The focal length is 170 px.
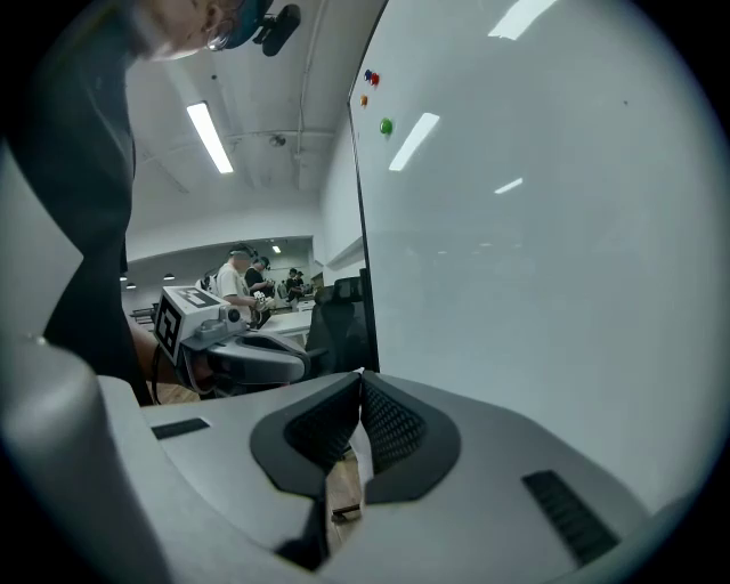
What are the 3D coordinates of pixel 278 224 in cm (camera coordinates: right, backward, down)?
(-173.6, -313.5, -129.9)

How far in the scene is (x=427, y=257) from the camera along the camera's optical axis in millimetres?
211

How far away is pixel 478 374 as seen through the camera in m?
0.146

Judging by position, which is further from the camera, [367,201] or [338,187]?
[338,187]

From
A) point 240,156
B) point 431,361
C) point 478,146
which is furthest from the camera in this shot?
point 240,156

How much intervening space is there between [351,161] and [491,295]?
6.023 ft

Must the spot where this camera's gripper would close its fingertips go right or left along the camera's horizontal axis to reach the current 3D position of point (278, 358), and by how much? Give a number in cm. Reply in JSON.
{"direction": "left", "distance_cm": 7.2}

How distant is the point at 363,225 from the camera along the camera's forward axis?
42.4 centimetres

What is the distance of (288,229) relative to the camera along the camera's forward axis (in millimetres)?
3220

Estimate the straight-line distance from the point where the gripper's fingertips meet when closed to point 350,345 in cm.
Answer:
113.3

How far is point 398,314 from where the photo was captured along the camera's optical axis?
1.014 feet

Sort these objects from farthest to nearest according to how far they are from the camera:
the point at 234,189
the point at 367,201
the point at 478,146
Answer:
the point at 234,189 → the point at 367,201 → the point at 478,146

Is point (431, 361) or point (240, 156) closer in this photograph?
point (431, 361)

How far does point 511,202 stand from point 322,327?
1.300m

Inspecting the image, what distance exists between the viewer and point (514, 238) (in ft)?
0.337

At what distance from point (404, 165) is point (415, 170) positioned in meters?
0.033

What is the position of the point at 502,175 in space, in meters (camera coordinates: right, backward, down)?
(0.107, -0.098, -0.089)

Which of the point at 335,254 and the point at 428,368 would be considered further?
the point at 335,254

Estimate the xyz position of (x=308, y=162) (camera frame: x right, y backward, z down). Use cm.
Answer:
(-91.8, -235.3, -205.0)

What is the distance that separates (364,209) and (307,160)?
2.804 m

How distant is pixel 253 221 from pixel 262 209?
311 mm

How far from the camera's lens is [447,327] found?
0.620 feet

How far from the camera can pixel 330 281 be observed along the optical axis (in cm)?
350.1

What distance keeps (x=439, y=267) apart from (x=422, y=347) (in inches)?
4.91

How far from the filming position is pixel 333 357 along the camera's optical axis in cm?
108.1

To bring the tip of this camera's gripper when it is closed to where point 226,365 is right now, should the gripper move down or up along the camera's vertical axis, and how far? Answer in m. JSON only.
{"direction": "down", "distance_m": 0.023}

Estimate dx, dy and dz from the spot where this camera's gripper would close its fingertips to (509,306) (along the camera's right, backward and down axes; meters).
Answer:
(0.123, -0.008, -0.039)
